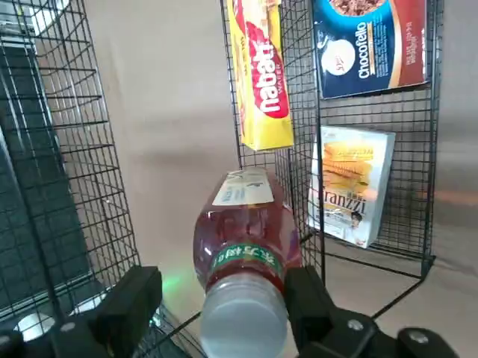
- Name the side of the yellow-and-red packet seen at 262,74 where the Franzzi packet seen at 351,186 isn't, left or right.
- Left.
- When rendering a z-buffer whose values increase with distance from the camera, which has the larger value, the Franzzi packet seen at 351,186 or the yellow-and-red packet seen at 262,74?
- The Franzzi packet.
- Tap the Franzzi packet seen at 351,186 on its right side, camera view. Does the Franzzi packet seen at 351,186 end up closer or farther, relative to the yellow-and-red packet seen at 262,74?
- Closer.
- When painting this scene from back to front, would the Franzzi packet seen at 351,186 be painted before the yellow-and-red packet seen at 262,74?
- Yes.
